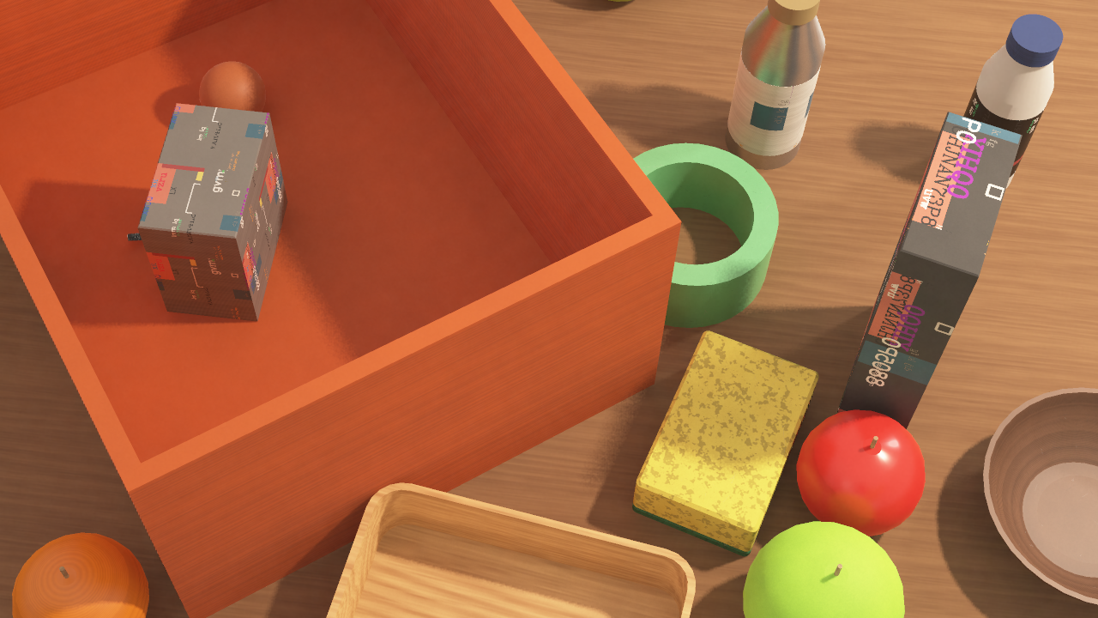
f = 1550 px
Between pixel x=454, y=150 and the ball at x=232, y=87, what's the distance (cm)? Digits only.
14.7

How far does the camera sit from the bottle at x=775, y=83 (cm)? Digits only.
94.6

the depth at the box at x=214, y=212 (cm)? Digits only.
87.7

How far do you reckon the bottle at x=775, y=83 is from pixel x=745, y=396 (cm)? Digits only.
19.8

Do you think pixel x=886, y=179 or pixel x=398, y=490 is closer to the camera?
pixel x=398, y=490

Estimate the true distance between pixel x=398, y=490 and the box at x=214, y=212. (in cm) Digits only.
19.0

